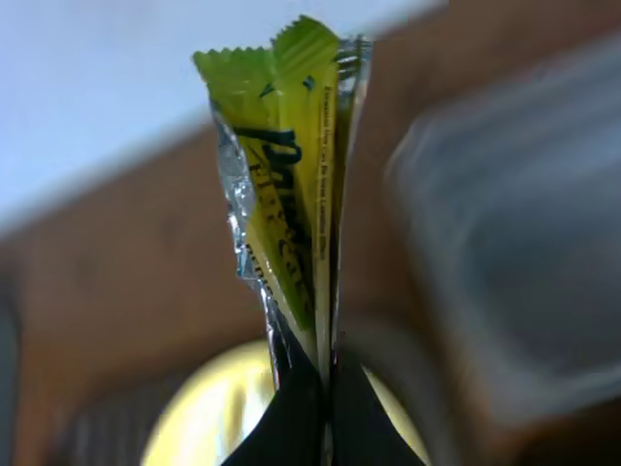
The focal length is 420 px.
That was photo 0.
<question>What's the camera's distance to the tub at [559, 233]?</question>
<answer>Roughly 25.3cm from the viewpoint.</answer>
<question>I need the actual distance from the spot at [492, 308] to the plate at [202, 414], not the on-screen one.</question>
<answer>It's about 19.7cm.</answer>
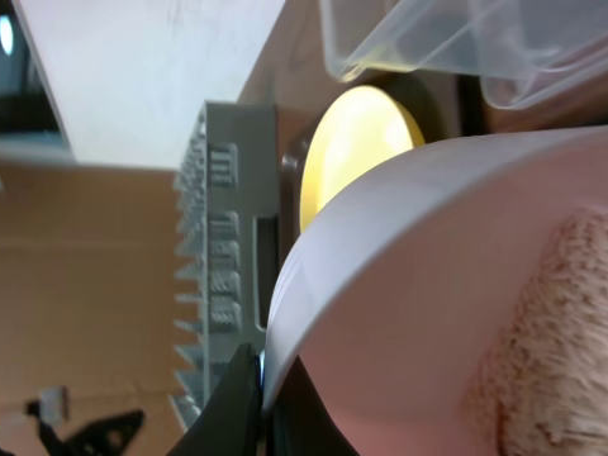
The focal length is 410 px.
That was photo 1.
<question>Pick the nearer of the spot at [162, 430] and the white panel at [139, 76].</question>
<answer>The white panel at [139, 76] is closer to the camera.</answer>
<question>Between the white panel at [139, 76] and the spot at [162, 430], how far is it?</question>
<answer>approx 84.9cm</answer>
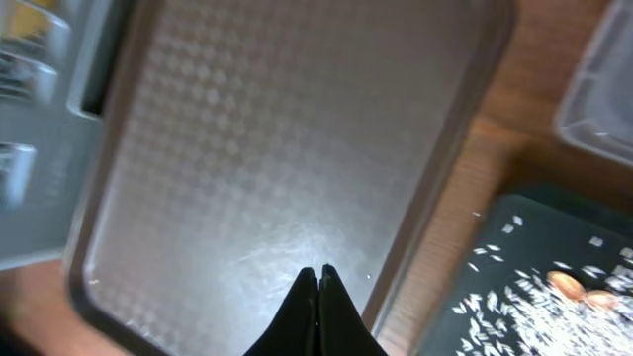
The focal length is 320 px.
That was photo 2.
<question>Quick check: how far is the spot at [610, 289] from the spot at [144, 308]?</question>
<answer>About 37.7cm, straight-line.</answer>
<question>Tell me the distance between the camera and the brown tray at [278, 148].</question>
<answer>26.8cm from the camera.</answer>
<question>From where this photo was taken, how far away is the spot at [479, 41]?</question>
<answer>22.4cm.</answer>
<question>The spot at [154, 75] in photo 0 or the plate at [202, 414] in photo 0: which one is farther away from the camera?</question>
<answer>It's the spot at [154, 75] in photo 0.</answer>
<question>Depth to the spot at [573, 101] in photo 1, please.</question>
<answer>I'd estimate 19.4cm.</answer>
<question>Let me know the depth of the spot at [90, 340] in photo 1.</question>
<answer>Roughly 99.6cm.</answer>
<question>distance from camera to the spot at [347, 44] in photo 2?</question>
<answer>The spot at [347, 44] in photo 2 sits about 25.0cm away.</answer>
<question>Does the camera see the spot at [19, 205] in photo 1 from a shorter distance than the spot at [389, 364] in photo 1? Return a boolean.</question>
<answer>False</answer>
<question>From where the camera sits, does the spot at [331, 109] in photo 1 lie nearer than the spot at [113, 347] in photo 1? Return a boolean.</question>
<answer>True</answer>
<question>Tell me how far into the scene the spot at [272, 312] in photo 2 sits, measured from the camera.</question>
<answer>I'd estimate 27.3cm.</answer>
